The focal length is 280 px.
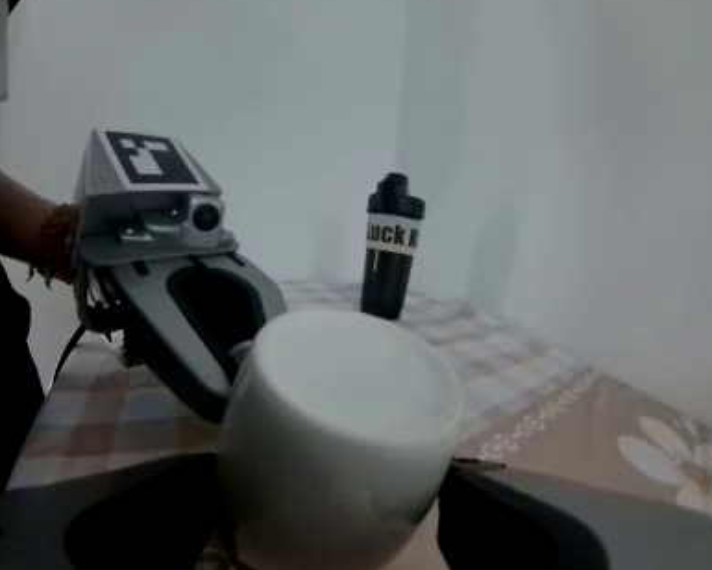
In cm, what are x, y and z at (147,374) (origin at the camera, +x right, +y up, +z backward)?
(-17.2, -7.1, -18.5)

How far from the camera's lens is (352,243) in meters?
0.689

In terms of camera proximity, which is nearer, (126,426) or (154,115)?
(126,426)

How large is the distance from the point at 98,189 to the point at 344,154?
23.18 inches

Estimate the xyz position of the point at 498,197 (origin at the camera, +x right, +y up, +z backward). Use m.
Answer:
(0.266, 0.167, -0.497)

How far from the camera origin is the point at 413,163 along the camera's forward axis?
0.658 m

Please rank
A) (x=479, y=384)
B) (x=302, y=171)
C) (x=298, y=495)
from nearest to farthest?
(x=298, y=495), (x=479, y=384), (x=302, y=171)

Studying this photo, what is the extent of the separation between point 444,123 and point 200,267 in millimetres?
623

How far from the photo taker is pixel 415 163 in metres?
0.656

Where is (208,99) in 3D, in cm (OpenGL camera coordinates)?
(-27.6, 37.3, -45.6)

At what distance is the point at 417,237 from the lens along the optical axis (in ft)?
1.355

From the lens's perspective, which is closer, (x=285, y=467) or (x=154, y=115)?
(x=285, y=467)

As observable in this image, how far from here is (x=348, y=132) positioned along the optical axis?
0.617 m

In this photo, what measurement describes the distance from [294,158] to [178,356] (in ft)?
1.852

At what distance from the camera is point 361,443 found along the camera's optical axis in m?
0.063

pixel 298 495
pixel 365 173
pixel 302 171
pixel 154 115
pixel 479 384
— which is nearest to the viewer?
pixel 298 495

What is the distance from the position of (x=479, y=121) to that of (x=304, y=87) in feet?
1.205

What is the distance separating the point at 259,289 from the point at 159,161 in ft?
0.344

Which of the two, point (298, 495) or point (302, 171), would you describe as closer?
point (298, 495)

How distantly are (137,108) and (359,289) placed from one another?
574 mm

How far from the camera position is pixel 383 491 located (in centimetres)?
6.5

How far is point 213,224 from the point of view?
161 mm

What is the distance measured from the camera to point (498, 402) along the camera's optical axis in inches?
9.18
